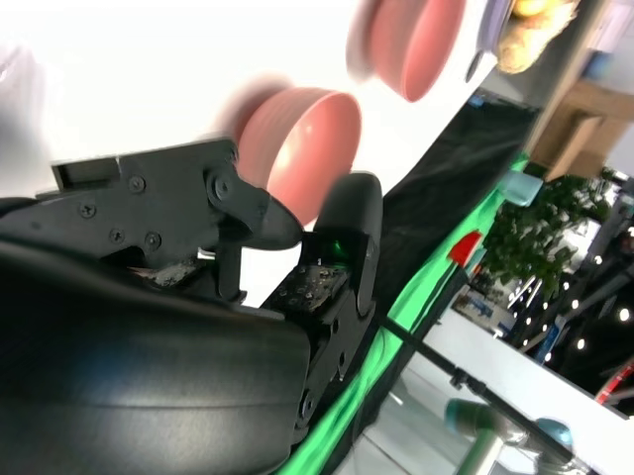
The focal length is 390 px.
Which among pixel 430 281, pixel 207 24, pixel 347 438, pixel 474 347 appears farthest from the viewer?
pixel 474 347

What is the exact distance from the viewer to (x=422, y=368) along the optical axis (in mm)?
2264

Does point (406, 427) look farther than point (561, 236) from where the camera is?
No

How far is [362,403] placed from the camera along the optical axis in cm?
107.5

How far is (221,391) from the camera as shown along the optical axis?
0.069 metres

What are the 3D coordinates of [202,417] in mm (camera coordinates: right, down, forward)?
(-20, 30, 66)

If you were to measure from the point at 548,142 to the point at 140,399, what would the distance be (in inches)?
83.31

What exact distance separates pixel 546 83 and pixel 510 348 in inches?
46.71

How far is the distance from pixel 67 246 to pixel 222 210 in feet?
0.123

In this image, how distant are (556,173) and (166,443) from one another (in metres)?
2.117

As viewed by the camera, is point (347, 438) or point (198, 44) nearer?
point (198, 44)

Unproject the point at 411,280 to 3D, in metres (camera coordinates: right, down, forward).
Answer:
(0.224, 0.099, 0.954)

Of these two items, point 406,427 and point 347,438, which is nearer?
point 347,438

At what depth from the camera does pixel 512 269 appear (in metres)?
3.458

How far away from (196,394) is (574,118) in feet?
6.848

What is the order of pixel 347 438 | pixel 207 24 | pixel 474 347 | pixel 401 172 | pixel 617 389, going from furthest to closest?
pixel 617 389
pixel 474 347
pixel 347 438
pixel 401 172
pixel 207 24

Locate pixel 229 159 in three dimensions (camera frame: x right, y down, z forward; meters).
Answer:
(-0.022, -0.020, 0.095)

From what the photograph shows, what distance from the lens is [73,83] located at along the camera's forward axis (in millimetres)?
191

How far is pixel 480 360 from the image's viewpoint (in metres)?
1.796

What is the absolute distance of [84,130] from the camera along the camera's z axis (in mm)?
207

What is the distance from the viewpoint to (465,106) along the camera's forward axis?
40.21 inches

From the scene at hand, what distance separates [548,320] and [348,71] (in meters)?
5.962

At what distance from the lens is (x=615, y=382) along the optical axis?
472.8 cm
